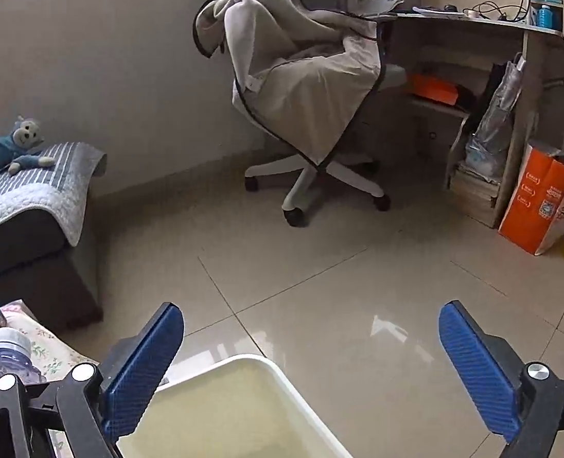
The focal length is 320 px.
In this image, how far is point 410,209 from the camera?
1078 millimetres

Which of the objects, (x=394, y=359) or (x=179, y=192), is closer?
(x=394, y=359)

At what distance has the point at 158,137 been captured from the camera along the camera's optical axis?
118.0 cm

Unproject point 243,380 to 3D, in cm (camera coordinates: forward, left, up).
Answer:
(34.8, 4.9, -18.0)

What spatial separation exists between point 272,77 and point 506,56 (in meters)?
0.922

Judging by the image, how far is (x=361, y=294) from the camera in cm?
77.0

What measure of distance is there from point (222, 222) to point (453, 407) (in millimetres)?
893

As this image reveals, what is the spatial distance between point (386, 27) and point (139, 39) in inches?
38.12

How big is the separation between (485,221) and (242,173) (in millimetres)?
1030

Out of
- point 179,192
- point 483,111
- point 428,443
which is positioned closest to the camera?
point 428,443

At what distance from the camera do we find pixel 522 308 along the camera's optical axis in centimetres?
63.6

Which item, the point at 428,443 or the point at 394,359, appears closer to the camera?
the point at 428,443

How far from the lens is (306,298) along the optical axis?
0.775 meters

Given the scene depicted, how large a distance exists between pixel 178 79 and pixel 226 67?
8.16 inches

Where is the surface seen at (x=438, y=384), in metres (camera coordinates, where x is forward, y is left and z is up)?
(0.533, -0.309, -0.322)

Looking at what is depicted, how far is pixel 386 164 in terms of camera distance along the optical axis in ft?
4.561

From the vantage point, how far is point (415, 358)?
59.5 cm

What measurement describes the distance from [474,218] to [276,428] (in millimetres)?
975

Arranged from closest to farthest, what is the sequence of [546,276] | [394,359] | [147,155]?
[394,359] < [546,276] < [147,155]

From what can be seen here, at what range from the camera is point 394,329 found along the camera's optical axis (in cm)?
66.7

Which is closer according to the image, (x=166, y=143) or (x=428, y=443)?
(x=428, y=443)

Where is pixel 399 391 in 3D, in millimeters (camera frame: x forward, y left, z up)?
(538, -224, -325)

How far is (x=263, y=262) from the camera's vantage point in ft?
2.964
